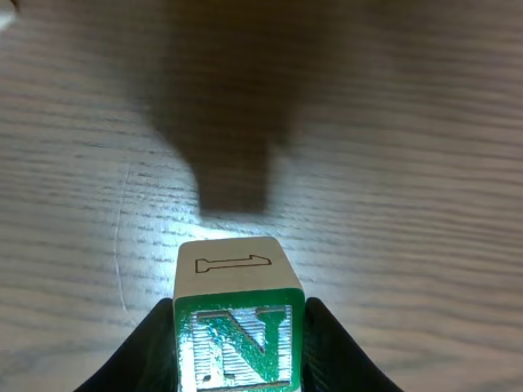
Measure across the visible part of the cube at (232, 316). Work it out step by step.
True span: about 2.8 cm
Endpoints: (175, 316), (303, 316)
Span in the image = 303 - 175 = 128 px
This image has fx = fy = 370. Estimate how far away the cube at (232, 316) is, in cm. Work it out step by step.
Depth = focal length * true span / span in the image = 370 * 2.8 / 128 = 8.1 cm
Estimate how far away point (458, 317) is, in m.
0.16
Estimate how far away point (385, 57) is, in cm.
11.6
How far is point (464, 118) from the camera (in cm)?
12.4
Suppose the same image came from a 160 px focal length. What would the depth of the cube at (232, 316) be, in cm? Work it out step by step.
Depth = focal length * true span / span in the image = 160 * 2.8 / 128 = 3.5 cm
